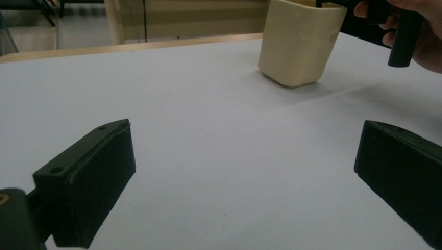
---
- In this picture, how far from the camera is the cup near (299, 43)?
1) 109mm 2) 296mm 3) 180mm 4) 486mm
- 2
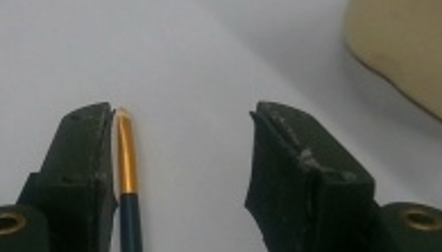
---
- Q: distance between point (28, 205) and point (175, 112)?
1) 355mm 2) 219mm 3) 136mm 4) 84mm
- 3
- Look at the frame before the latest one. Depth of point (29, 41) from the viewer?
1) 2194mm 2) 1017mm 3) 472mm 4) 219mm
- 1
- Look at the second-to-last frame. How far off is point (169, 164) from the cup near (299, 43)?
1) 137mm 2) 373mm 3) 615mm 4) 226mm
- 4
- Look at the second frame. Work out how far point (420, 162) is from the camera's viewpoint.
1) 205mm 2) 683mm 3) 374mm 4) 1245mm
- 1
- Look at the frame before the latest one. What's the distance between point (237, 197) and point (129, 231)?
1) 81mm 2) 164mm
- 1
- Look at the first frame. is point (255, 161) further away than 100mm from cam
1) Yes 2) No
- 1
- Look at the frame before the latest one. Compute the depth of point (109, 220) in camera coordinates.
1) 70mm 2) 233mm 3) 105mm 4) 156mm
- 4
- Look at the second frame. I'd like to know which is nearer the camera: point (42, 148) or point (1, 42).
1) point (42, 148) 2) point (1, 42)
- 1
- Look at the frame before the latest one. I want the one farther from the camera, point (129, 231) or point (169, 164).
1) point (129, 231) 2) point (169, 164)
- 2
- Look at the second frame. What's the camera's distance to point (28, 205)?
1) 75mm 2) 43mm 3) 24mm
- 1
